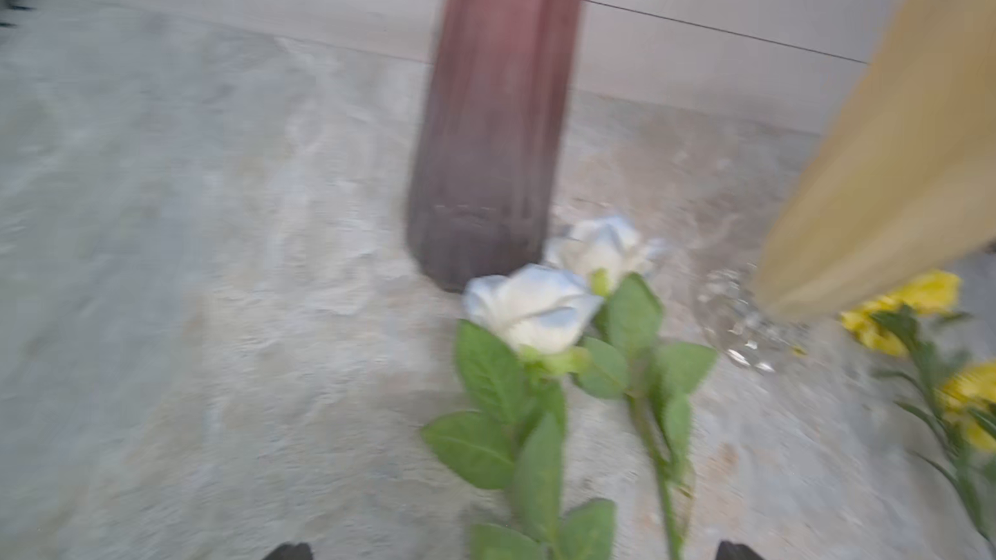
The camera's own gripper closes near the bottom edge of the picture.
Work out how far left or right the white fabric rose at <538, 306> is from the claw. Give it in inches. right by 0.5 in
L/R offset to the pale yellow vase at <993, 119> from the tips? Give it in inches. right by 7.1 in
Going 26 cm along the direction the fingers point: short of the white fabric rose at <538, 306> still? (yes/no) no
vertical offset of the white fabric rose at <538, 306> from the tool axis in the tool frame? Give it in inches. down by 0.8 in
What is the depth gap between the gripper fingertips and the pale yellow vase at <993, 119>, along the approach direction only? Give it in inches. 4.5 in
